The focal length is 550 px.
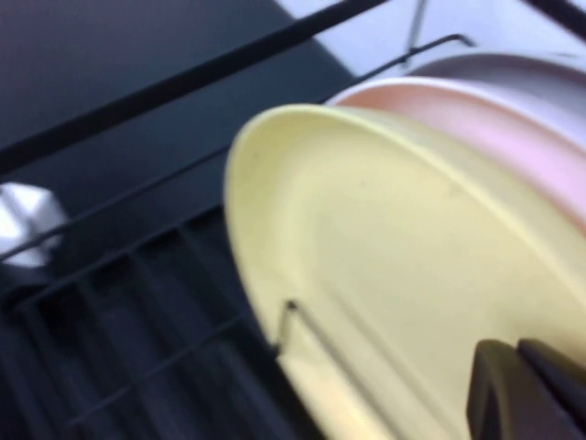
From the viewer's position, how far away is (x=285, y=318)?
0.717ft

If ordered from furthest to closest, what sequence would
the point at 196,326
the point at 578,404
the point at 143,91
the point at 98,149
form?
the point at 98,149 > the point at 196,326 > the point at 143,91 > the point at 578,404

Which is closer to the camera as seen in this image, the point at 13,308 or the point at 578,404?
the point at 578,404

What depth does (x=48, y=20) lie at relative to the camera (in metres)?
0.400

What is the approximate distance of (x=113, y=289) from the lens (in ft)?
0.934

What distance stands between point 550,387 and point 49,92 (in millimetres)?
357

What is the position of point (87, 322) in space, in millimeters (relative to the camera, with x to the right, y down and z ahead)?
(-101, 45, 276)

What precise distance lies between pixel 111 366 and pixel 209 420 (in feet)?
0.178

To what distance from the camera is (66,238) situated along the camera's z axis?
308mm

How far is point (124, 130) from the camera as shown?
0.347m

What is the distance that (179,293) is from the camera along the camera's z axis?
0.280 meters

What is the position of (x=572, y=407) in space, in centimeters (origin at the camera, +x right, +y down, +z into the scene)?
(4.5, 2.8, 8.9)

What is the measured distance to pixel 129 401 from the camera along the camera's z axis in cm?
25.4

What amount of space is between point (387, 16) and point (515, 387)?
33.1 centimetres

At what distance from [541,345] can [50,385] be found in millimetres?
232

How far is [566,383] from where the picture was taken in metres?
0.095

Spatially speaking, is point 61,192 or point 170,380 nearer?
point 170,380
